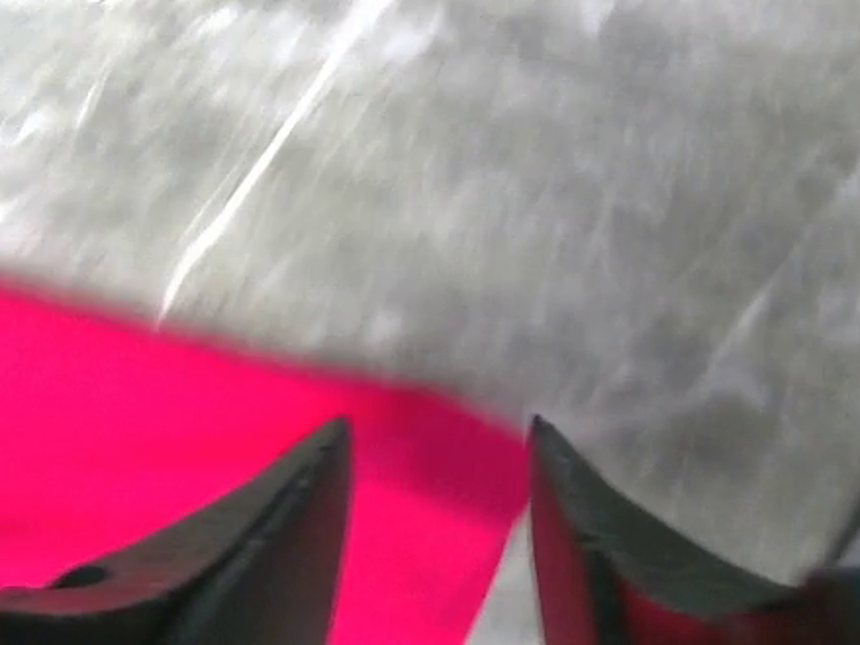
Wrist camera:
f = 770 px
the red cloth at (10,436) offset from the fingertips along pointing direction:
0.5 centimetres
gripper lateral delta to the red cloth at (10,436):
left 9.0 centimetres
